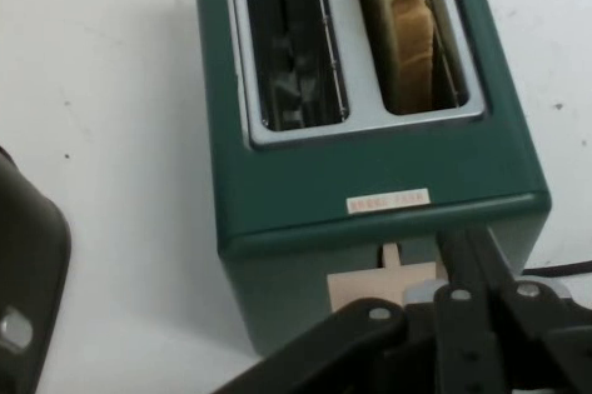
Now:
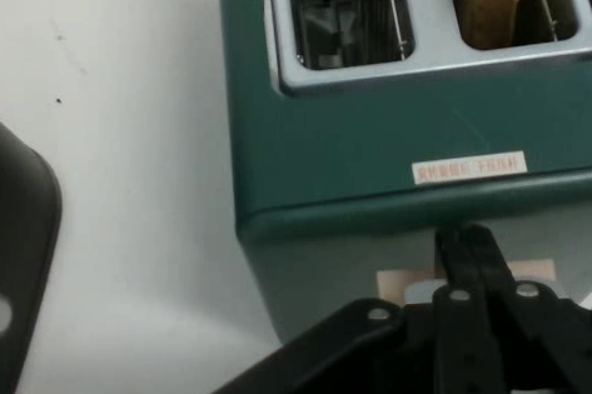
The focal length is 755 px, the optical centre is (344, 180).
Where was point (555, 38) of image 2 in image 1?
[457, 104]
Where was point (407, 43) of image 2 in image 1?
[345, 109]
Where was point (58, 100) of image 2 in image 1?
[66, 156]
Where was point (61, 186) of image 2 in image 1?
[71, 229]
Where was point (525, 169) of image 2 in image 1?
[428, 201]
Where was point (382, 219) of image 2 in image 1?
[325, 239]
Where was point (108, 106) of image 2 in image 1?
[109, 161]
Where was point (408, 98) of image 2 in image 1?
[344, 151]
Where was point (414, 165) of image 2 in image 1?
[348, 199]
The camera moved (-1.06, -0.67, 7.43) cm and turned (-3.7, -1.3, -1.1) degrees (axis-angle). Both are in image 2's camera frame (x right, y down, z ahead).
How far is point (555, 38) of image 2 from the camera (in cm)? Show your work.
Match in image 1: (457, 104)
Lens distortion: small
With the camera's turn undone = (457, 104) rotated by (3.7, 1.3, 1.1) degrees = (478, 56)
Shift in x = 478 − 555 = -77 px
Pixels from centre = 478 − 344 = 134 px
Depth = (focal length × move right − pixels from centre × move ahead) ÷ shift = (755 × (-1.06) − 134 × 7.43) ÷ (-77) = (-800.3 − 995.62) ÷ (-77) = -1795.92 ÷ (-77) = 23.3 cm
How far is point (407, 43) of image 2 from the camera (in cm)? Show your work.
Match in image 1: (345, 109)
Lens distortion: small
With the camera's turn undone = (345, 109) rotated by (3.7, 1.3, 1.1) degrees = (364, 60)
Shift in x = 364 − 407 = -43 px
Pixels from centre = 364 − 344 = 20 px
Depth = (focal length × move right − pixels from centre × move ahead) ÷ shift = (755 × (-1.06) − 20 × 7.43) ÷ (-43) = (-800.3 − 148.6) ÷ (-43) = -948.9 ÷ (-43) = 22.1 cm
